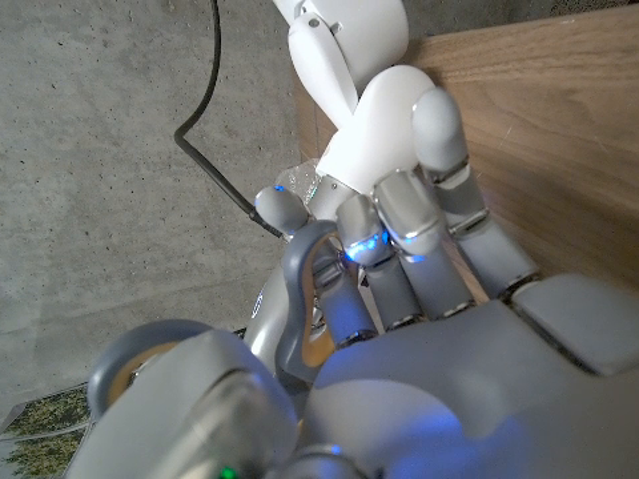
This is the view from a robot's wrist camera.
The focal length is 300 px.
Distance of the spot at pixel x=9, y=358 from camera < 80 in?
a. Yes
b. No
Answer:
a.
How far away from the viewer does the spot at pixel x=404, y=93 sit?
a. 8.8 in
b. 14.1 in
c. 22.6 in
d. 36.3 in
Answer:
a.
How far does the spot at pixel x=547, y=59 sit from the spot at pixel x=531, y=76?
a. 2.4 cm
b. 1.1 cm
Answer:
b.
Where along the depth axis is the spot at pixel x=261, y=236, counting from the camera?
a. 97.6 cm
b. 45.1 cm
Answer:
a.
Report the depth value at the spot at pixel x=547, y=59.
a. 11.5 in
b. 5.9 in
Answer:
b.
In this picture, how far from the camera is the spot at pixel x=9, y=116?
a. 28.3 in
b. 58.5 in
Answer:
a.
